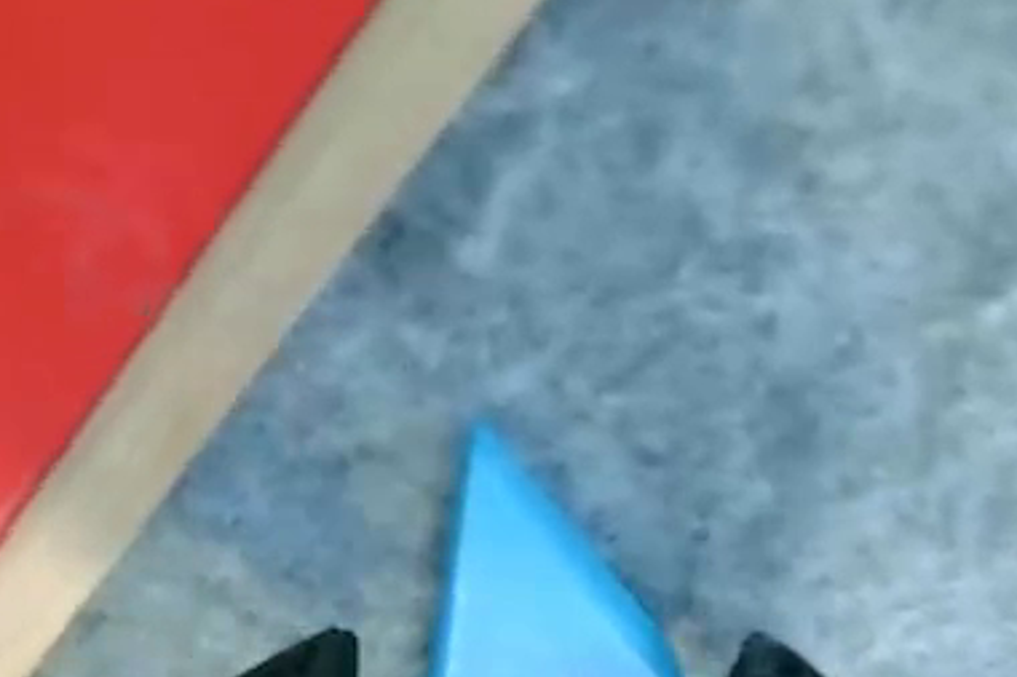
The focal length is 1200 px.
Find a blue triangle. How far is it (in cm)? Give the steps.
Location: (552, 659)
Opposite edges: (439, 633), (682, 676)
Apparent size = sqrt((682 - 439)^2 + (676 - 633)^2) = 247 px
Actual size ≈ 2.5 cm
Depth = focal length * actual size / apparent size = 1200 * 2.5 / 247 = 12.1 cm
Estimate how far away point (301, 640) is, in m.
0.125
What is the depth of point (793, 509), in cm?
11.8
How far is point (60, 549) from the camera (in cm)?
11.2
